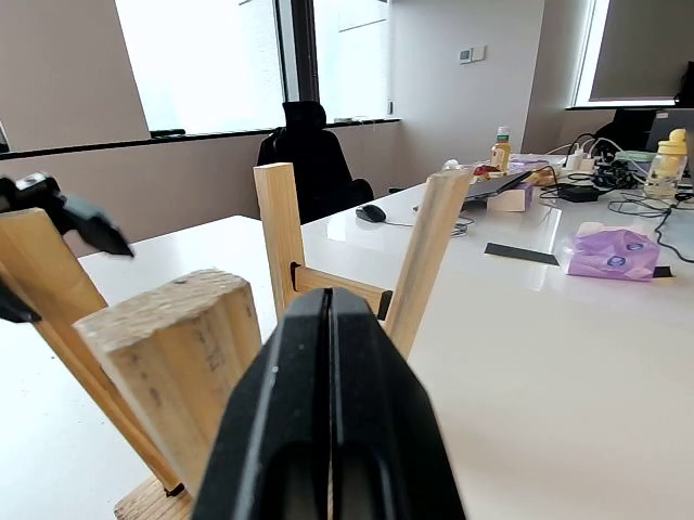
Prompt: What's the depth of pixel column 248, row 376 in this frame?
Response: 0.068m

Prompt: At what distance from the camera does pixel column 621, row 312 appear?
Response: 0.459m

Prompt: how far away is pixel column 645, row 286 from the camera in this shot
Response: 0.517m

